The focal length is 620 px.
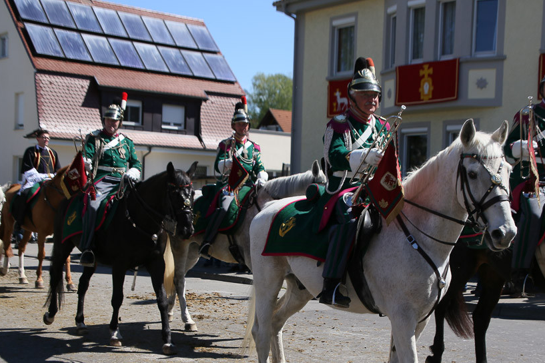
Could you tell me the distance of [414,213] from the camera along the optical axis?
4.48m

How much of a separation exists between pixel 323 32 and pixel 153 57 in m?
14.2

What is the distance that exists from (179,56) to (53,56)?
6.62m

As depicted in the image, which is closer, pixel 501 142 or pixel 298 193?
pixel 501 142

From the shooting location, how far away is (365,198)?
491 centimetres

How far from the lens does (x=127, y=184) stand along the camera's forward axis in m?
7.99

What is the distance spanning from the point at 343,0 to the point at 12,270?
12.2 m

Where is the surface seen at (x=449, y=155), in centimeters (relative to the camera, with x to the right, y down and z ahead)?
(125, -18, 434)

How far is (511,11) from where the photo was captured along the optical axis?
605 inches

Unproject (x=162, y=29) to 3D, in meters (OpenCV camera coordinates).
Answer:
(-5.87, -8.12, 33.71)

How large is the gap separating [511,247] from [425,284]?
1845 mm

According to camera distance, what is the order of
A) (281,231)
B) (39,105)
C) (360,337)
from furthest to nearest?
(39,105)
(360,337)
(281,231)

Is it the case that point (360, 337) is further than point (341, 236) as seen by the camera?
Yes

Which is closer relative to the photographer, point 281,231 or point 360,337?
point 281,231

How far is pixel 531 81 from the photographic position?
14923 mm

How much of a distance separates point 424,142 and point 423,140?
0.23 feet

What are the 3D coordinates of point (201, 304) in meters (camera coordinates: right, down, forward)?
(-1.20, 2.09, 10.52)

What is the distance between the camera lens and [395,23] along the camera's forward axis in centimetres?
1801

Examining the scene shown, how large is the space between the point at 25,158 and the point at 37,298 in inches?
145

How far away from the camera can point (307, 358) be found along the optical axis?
679cm

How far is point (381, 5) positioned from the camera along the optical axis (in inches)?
726

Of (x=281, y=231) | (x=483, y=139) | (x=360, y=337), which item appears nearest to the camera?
(x=483, y=139)

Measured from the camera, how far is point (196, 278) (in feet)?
47.6
